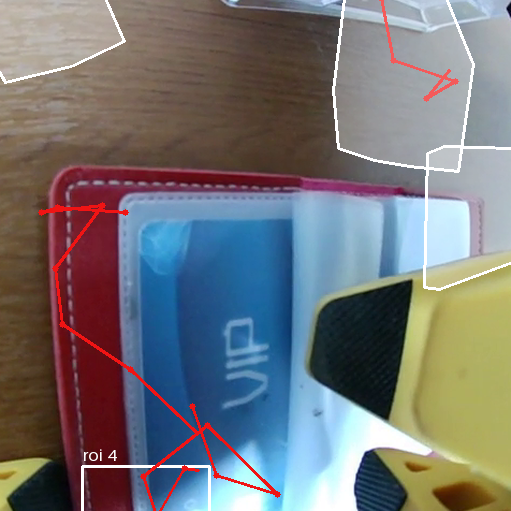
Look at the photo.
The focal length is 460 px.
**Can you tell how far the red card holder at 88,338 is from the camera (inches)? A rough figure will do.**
3 inches

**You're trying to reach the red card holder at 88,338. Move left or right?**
left

